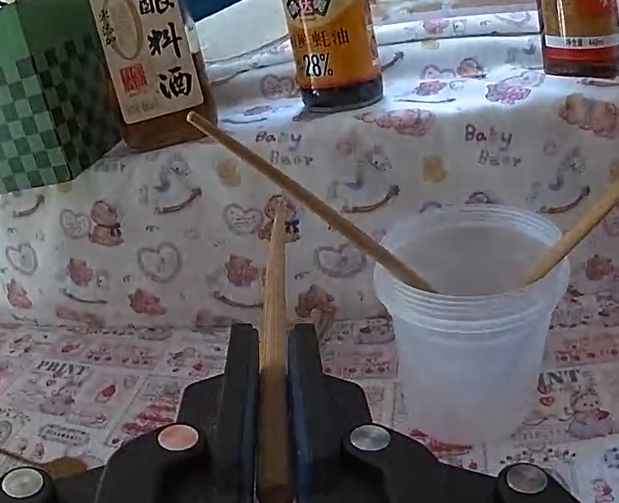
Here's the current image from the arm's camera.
[request] camera distance: the green checkered box at x=0, y=114 less than the point at x=220, y=473?
Options: No | Yes
[reply] No
[request] Which is nearest the camera out of the point at x=128, y=194 and the point at x=542, y=326?
Options: the point at x=542, y=326 | the point at x=128, y=194
[reply] the point at x=542, y=326
[request] camera distance: the point at x=407, y=4 less than the point at x=214, y=218?
Options: No | Yes
[reply] Yes
[request] I want to know how far the point at x=463, y=354 is from the camera.
Options: 321 millimeters | 216 millimeters | 98 millimeters | 145 millimeters
[reply] 216 millimeters
[request] Estimate depth: the point at x=63, y=423.
Options: 310 millimeters | 590 millimeters | 86 millimeters | 163 millimeters
[reply] 310 millimeters
